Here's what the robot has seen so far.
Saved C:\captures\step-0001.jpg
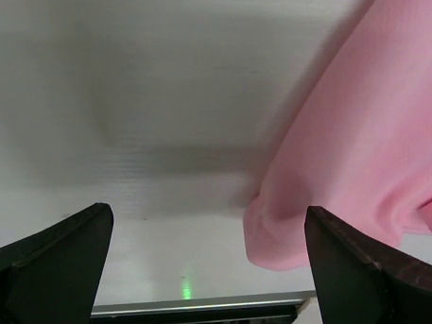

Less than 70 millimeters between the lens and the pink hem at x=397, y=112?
no
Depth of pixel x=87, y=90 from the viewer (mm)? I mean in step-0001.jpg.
around 125 millimeters
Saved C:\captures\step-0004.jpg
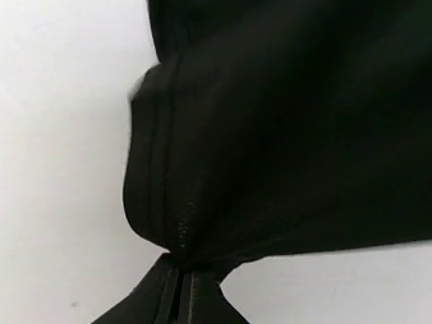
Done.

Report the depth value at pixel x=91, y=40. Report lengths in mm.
around 248 millimeters
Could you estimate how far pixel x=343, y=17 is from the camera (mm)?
around 224 millimeters
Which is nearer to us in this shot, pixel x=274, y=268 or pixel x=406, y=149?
pixel x=406, y=149
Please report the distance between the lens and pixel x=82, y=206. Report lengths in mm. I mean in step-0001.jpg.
around 178 millimeters
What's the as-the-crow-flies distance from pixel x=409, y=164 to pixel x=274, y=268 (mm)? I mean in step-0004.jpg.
around 101 millimeters
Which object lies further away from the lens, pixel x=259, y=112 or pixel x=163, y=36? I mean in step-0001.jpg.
pixel x=259, y=112
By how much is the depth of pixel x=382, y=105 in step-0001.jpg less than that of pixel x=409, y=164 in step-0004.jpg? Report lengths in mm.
97 millimeters
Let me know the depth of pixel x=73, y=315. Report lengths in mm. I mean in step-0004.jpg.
around 313 millimeters
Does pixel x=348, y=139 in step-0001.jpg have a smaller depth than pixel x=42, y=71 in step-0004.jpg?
yes
